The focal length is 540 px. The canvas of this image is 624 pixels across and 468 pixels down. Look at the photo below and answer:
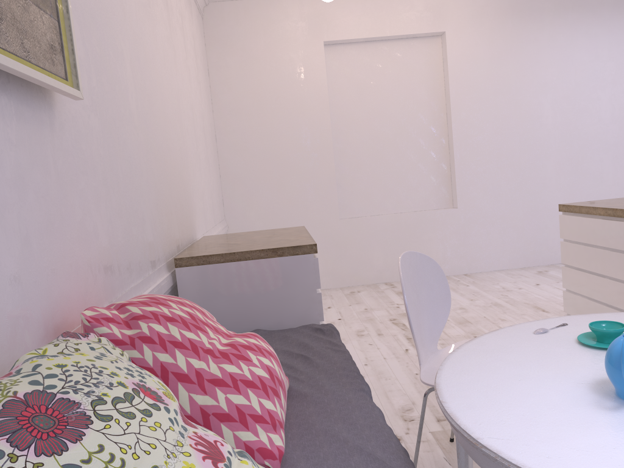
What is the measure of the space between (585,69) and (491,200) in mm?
1640

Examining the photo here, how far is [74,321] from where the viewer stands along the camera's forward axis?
4.43 ft

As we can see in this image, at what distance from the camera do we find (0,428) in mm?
622

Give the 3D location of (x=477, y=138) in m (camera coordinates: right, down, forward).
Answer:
(1.69, -0.98, 5.53)

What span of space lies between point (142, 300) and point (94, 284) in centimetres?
26

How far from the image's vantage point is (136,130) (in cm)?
218

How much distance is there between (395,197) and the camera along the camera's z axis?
5.67 meters

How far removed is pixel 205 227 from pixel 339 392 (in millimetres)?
2474

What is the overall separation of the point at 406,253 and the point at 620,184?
474 centimetres

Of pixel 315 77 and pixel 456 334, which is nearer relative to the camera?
pixel 456 334

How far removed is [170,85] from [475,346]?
91.1 inches

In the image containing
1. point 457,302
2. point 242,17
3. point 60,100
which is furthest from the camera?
point 242,17

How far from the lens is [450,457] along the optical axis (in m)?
2.13

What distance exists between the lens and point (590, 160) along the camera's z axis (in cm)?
564

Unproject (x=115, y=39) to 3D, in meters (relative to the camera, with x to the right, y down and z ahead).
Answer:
(-0.73, -0.72, 2.00)

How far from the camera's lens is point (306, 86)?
17.6 feet

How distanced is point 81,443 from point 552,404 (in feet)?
2.98

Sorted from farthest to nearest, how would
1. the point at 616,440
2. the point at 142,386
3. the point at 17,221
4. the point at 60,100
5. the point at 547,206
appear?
the point at 547,206, the point at 60,100, the point at 17,221, the point at 616,440, the point at 142,386

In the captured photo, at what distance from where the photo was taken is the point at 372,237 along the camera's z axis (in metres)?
5.56

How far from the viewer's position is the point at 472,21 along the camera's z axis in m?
5.42

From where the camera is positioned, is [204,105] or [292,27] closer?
[204,105]

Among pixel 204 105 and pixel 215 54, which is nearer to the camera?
pixel 204 105

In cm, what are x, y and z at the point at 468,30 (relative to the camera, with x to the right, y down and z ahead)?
(158, -204, 543)
